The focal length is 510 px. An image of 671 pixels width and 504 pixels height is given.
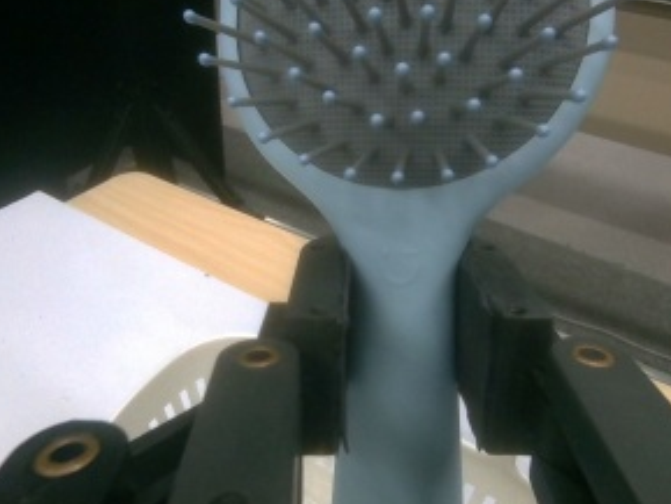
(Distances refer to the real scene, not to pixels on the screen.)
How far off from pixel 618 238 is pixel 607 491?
1.744 metres

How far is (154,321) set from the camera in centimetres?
35.1

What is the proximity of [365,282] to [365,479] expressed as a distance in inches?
1.51

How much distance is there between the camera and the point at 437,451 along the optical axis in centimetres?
9.4

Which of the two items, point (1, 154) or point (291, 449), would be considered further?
point (1, 154)

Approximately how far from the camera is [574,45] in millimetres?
80

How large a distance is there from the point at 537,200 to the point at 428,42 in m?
1.783

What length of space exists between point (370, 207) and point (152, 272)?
33.4 centimetres

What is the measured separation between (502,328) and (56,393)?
1.011ft

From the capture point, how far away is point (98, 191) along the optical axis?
0.502 m

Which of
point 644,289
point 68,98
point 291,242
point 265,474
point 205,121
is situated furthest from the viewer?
point 205,121

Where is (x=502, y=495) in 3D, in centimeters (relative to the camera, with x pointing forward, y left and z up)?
(17.2, -5.7, -8.3)

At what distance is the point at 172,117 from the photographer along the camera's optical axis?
151.3 centimetres

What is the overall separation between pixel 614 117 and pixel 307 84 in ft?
5.135

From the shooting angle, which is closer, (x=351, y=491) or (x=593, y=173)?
(x=351, y=491)

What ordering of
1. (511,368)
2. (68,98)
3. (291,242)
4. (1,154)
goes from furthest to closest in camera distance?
(68,98), (1,154), (291,242), (511,368)

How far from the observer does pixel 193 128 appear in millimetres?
1581

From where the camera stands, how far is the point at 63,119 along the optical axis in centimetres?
122.4

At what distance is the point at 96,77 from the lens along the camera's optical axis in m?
1.265

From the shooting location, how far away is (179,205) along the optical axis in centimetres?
49.2

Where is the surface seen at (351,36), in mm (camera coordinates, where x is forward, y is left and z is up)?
(82, -3, 36)

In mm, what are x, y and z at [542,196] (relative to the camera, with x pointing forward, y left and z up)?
(1748, -728, 197)

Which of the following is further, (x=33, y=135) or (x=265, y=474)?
(x=33, y=135)
